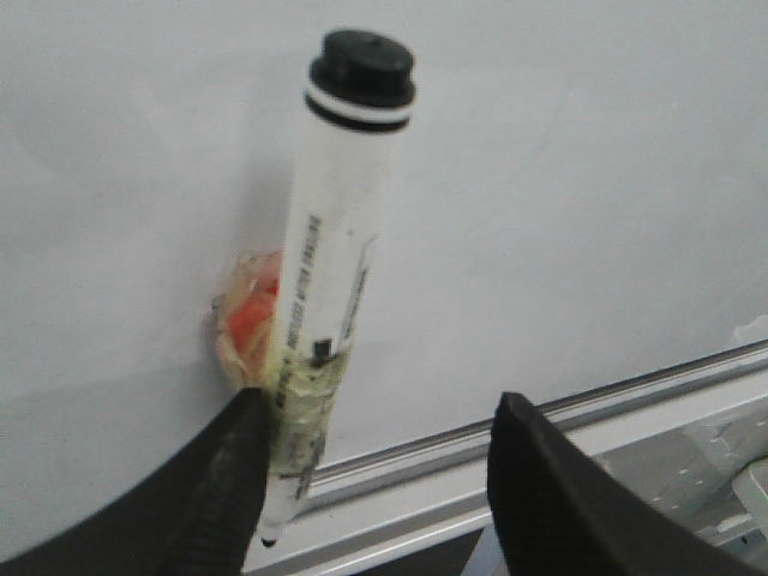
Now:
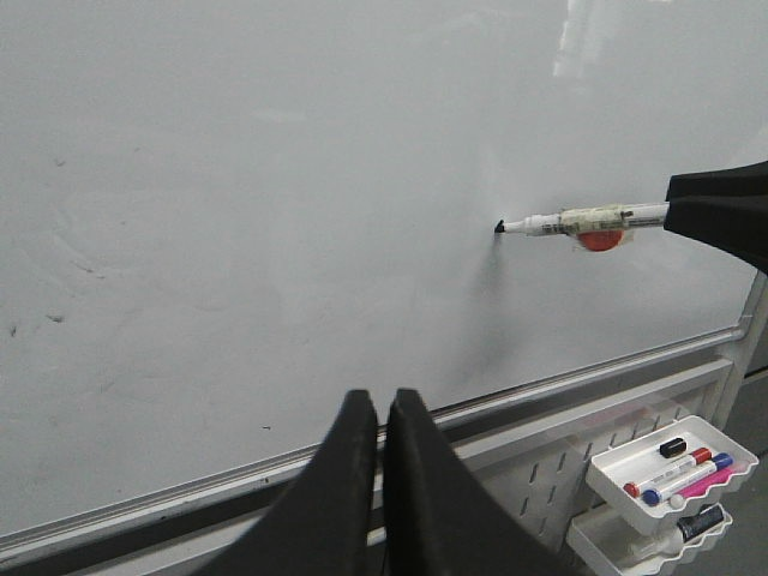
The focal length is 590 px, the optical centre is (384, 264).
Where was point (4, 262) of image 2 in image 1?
out of view
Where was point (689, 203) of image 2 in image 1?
moved
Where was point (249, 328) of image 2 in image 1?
[127, 286]
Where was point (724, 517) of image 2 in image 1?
out of view
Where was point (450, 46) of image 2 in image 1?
out of view
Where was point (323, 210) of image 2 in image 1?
out of view
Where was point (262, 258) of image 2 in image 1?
[109, 90]
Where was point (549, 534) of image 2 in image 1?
[710, 481]
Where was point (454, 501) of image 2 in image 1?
on the gripper
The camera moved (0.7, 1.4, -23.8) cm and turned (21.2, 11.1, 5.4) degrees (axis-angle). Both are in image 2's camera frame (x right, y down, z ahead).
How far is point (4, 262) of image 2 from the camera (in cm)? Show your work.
Same point in image 1: out of view, so can't triangulate
Depth ~ 25.6 cm
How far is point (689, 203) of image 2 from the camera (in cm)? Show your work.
Same point in image 1: it moved, so can't triangulate
Depth ~ 34.2 cm
